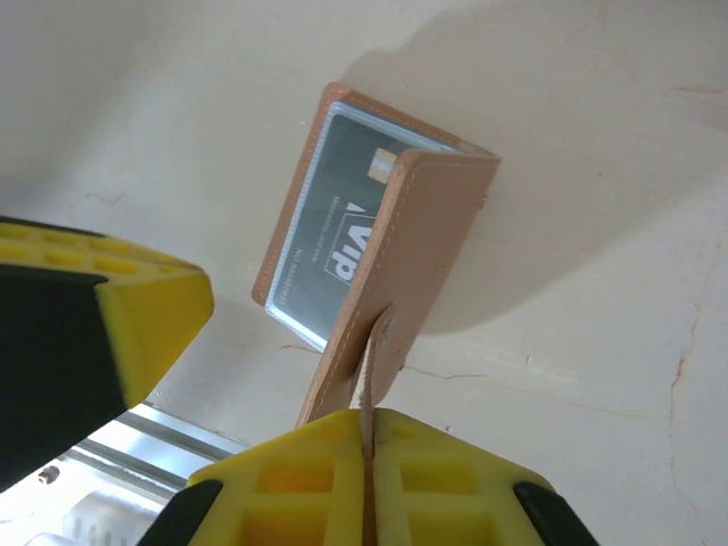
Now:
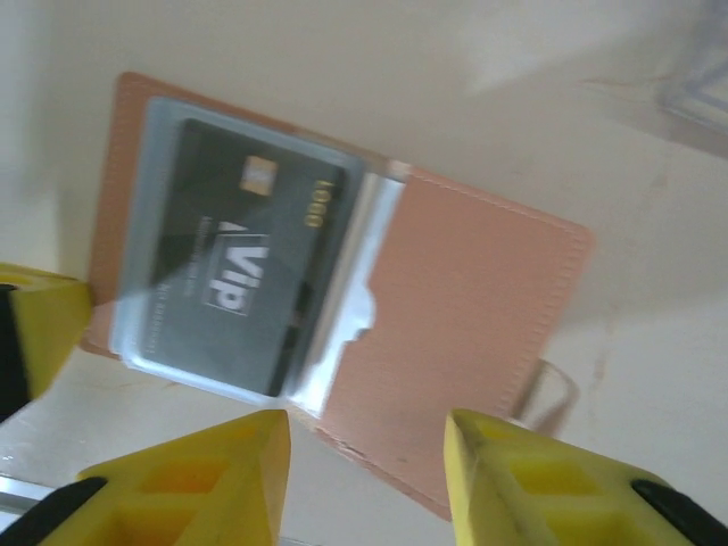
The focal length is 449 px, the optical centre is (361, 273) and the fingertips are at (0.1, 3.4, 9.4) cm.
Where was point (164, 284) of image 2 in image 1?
[299, 249]
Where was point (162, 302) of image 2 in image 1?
[295, 263]
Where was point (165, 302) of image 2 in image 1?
[297, 263]
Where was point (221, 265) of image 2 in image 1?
[342, 240]
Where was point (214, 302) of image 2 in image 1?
[332, 270]
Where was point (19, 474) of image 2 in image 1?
[165, 408]
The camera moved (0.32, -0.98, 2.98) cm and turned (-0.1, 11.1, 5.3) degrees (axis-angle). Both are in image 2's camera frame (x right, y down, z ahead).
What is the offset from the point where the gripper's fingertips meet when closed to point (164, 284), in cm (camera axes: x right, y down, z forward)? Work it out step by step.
In image 1: (299, 249)
Lens distortion: small
With the camera's turn undone = (299, 249) rotated by (0.1, -11.1, -5.3) degrees = (205, 257)
Disparity in x = 205 - 164 = 41 px
Pixels from centre = 205 - 361 = -156 px
Depth = (focal length * move right - pixels from centre * move ahead) / disparity = (449 * 0.32 - (-156) * 2.98) / 41 = (143.68 - (-464.88)) / 41 = 608.56 / 41 = 14.8 cm
Right of the camera = (x - centre x) * depth / focal length = (164 - 361) * 14.8 / 449 = -6.5 cm
Down from the camera = (y - centre y) * depth / focal length = (284 - 273) * 14.8 / 449 = 0.4 cm
Offset = (right, down, depth) - fingertips = (-6.5, 0.4, 14.8) - (0.1, 3.4, 9.4) = (-6.6, -3.0, 5.4) cm
Would closing now pinch that exact spot? no
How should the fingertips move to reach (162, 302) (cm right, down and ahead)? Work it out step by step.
In image 1: (295, 263)
Lens distortion: small
With the camera's turn undone = (295, 263) rotated by (0.1, -11.1, -5.3) degrees = (202, 272)
Disparity in x = 202 - 162 = 40 px
Pixels from centre = 202 - 361 = -159 px
Depth = (focal length * move right - pixels from centre * move ahead) / disparity = (449 * 0.32 - (-159) * 2.98) / 40 = (143.68 - (-473.82)) / 40 = 617.5 / 40 = 15.4 cm
Right of the camera = (x - centre x) * depth / focal length = (162 - 361) * 15.4 / 449 = -6.8 cm
Down from the camera = (y - centre y) * depth / focal length = (302 - 273) * 15.4 / 449 = 1.0 cm
Offset = (right, down, depth) - fingertips = (-6.8, 1.0, 15.4) - (0.1, 3.4, 9.4) = (-6.9, -2.4, 6.0) cm
Would closing now pinch that exact spot? no
